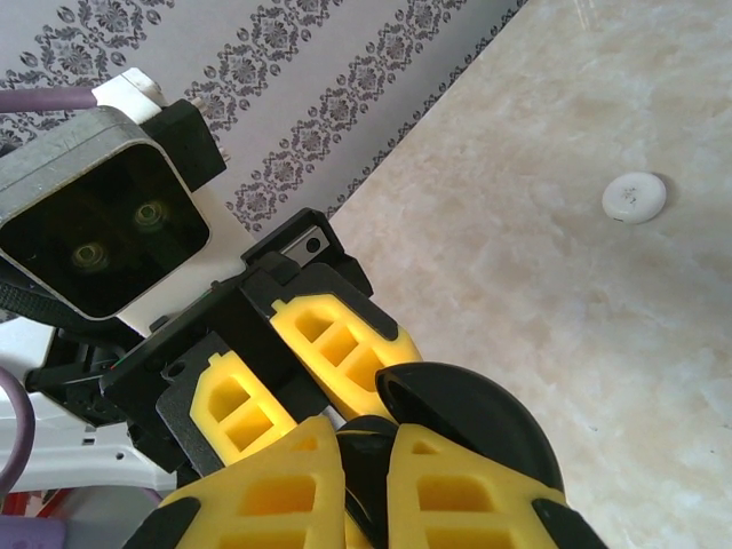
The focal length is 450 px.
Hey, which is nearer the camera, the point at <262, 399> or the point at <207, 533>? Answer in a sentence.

In this photo, of the point at <262, 399> and the point at <207, 533>, the one closer to the camera is the point at <207, 533>.

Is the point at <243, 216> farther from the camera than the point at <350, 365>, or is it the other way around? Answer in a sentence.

Measured from the camera, the farther of the point at <243, 216> and the point at <350, 365> is the point at <243, 216>.

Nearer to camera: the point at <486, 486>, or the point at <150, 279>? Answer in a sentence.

For the point at <486, 486> versus the point at <150, 279>, closer to the camera is the point at <486, 486>.

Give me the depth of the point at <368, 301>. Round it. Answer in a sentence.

The distance between the lens and the point at <368, 301> is 5 in.

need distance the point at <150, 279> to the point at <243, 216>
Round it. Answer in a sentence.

distance from the point at <150, 279> to the point at <243, 216> is roughly 22 in

